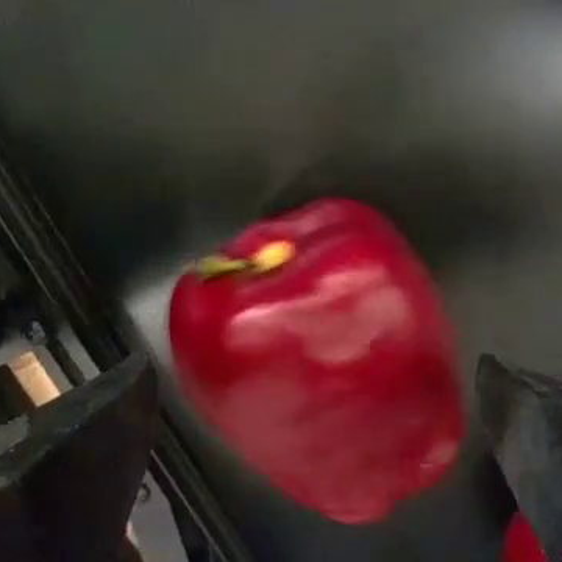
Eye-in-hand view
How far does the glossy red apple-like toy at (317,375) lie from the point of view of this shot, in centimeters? around 11.5 centimeters
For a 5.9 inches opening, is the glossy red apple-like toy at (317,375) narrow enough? yes
